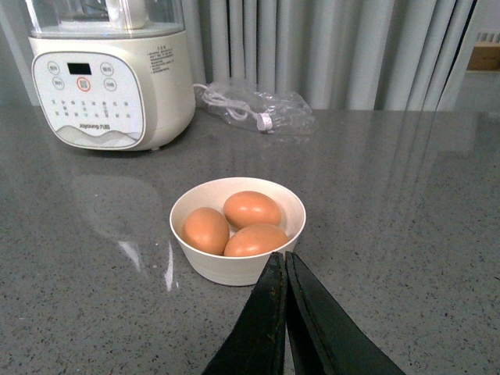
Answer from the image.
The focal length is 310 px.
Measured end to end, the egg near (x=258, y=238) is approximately 50 mm.
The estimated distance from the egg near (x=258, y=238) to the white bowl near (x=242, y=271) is 29 mm.
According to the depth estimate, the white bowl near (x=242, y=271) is 240 mm from the camera.
